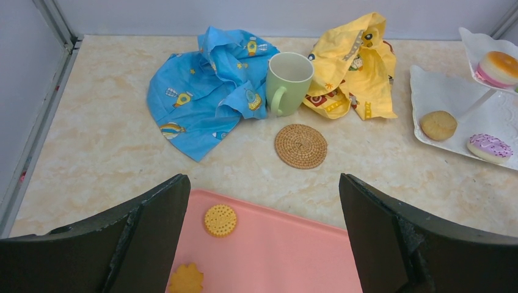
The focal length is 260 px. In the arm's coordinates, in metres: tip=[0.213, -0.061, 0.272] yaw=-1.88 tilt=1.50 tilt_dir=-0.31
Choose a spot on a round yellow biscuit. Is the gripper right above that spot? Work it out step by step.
Round yellow biscuit: pixel (220, 215)
Going straight down, the gripper lands at: (242, 272)
Offset right in the image ≈ -0.038 m
Offset up in the image ≈ 0.076 m
Image right, in the arm's axes = (cos(yaw), sin(yaw)) = (cos(-1.88), sin(-1.88)) = (-0.304, -0.953)
Image up, in the arm's axes = (-sin(yaw), cos(yaw)) = (0.953, -0.304)
Move = offset right · image right + offset up · image up = -0.038 · (-0.304, -0.953) + 0.076 · (0.953, -0.304) = (0.084, 0.013) m
Target = tip + move = (0.213, -0.061) + (0.084, 0.013) = (0.297, -0.048) m
Distance to move = √(0.084² + 0.013²) = 0.085 m
Lined up (within 0.02 m)? 0.085 ≥ 0.02, so no
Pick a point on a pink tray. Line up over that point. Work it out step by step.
Pink tray: pixel (284, 253)
Going straight down, the gripper lands at: (242, 272)
Offset right in the image ≈ 0.059 m
Offset up in the image ≈ 0.026 m
Image right, in the arm's axes = (cos(yaw), sin(yaw)) = (cos(-1.88), sin(-1.88)) = (-0.304, -0.953)
Image up, in the arm's axes = (-sin(yaw), cos(yaw)) = (0.953, -0.304)
Move = offset right · image right + offset up · image up = 0.059 · (-0.304, -0.953) + 0.026 · (0.953, -0.304) = (0.007, -0.064) m
Target = tip + move = (0.213, -0.061) + (0.007, -0.064) = (0.220, -0.125) m
Distance to move = √(0.007² + (-0.064)²) = 0.064 m
Lined up before moving (within 0.02 m)? 0.064 ≥ 0.02, so no
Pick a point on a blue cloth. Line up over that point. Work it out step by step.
Blue cloth: pixel (207, 88)
Going straight down, the gripper lands at: (242, 272)
Offset right in the image ≈ -0.088 m
Offset up in the image ≈ 0.331 m
Image right, in the arm's axes = (cos(yaw), sin(yaw)) = (cos(-1.88), sin(-1.88)) = (-0.304, -0.953)
Image up, in the arm's axes = (-sin(yaw), cos(yaw)) = (0.953, -0.304)
Move = offset right · image right + offset up · image up = -0.088 · (-0.304, -0.953) + 0.331 · (0.953, -0.304) = (0.342, -0.017) m
Target = tip + move = (0.213, -0.061) + (0.342, -0.017) = (0.555, -0.078) m
Distance to move = √(0.342² + (-0.017)²) = 0.342 m
Lined up before moving (within 0.02 m)? 0.342 ≥ 0.02, so no
